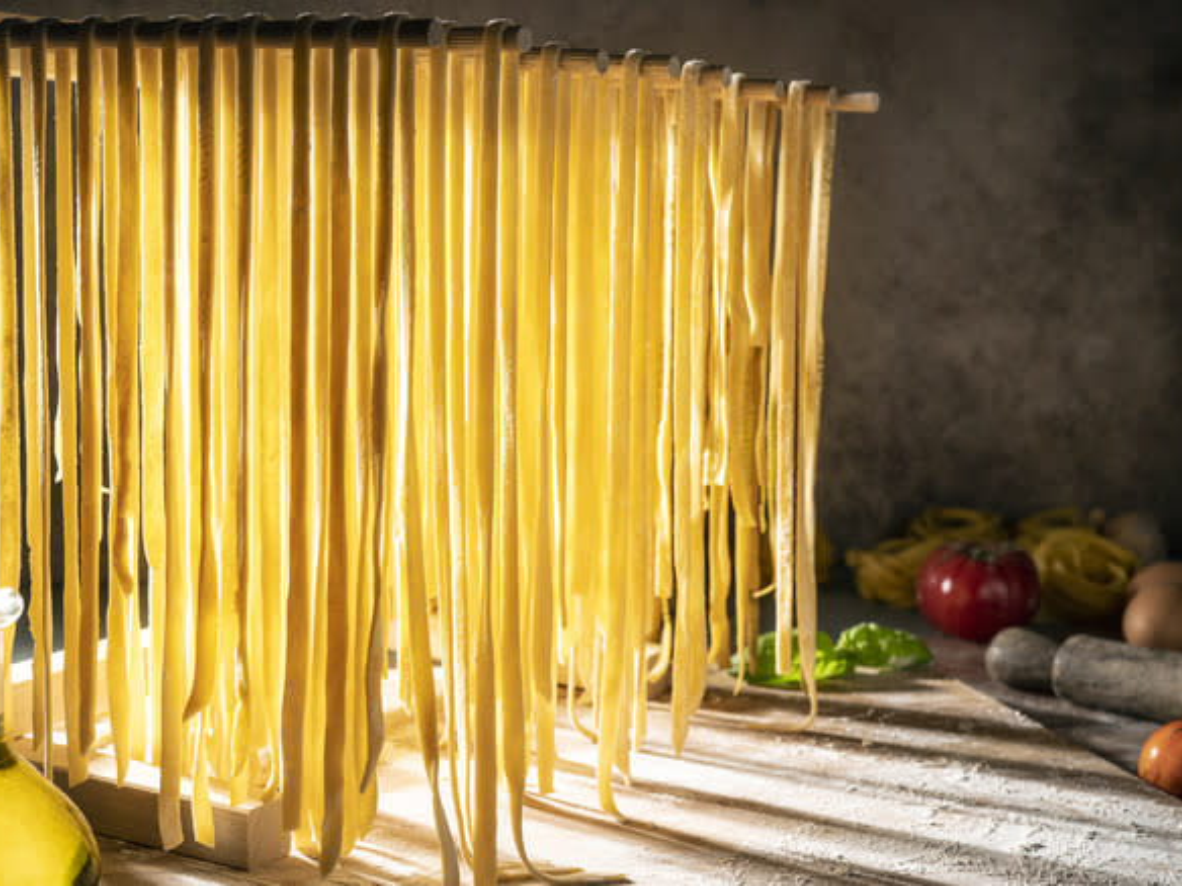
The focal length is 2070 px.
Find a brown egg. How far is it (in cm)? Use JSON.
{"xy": [1178, 577], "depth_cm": 117.1}
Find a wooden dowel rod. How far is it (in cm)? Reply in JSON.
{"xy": [191, 31], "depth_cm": 67.2}
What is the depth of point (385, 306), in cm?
65.7
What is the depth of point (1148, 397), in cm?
138.7
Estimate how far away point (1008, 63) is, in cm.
137.8
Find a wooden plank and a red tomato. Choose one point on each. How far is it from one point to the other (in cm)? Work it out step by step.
Wooden plank: at (142, 787), depth ≈ 71.7 cm
Red tomato: at (978, 589), depth ≈ 113.5 cm
Offset in the image plane ≈ 36.8 cm
Depth offset = 113.5 - 71.7 = 41.8 cm
Distance = √(offset in the image plane² + depth offset²) = √(36.8² + 41.8²) = 55.7 cm
